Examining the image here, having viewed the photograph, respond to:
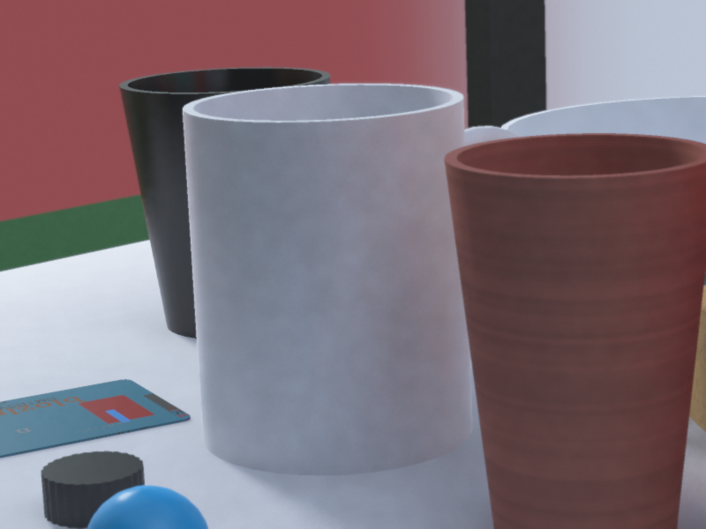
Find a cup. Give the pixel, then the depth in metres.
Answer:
(582, 321), 0.419 metres

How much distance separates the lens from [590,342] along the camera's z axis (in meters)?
0.420

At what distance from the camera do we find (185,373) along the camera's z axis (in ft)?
2.019

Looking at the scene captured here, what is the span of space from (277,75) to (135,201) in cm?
515.4

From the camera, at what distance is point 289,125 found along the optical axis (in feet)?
1.595

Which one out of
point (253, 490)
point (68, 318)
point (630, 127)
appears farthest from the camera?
point (630, 127)

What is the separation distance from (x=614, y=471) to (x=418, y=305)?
94 millimetres

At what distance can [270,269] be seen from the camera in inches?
19.58

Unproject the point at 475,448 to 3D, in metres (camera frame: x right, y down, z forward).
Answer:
(0.036, 0.054, 0.525)

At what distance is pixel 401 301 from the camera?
50.2cm

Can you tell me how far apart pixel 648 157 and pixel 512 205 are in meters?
0.062

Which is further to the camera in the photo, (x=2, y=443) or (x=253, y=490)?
(x=2, y=443)

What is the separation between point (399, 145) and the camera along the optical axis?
0.492m

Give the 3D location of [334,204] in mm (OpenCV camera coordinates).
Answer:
(-5, -16, 490)

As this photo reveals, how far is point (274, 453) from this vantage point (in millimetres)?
510

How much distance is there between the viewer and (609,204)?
40.9 centimetres

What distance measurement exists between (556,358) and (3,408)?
0.226m

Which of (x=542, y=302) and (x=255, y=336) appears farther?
(x=255, y=336)
